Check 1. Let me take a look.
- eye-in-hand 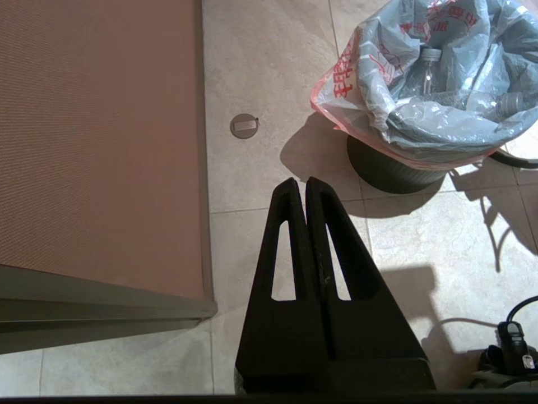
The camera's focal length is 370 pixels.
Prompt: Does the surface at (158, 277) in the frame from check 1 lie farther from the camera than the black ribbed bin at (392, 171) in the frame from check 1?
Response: no

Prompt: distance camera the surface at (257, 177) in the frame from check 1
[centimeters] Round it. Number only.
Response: 74

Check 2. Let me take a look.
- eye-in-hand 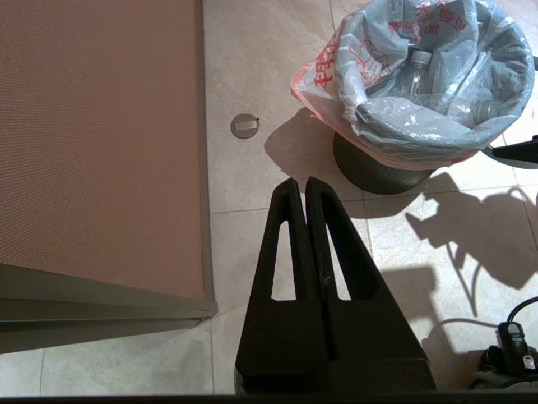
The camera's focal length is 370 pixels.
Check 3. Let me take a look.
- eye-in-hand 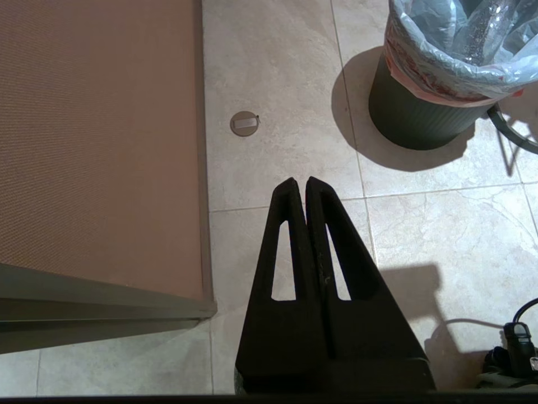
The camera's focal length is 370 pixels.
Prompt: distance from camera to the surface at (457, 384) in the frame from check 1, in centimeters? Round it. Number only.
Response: 62

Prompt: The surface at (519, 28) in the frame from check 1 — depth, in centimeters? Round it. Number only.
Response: 50

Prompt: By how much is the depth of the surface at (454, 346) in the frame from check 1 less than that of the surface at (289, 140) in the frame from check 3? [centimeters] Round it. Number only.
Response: 13

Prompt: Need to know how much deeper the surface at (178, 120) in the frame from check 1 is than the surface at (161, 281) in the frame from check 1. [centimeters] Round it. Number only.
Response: 15

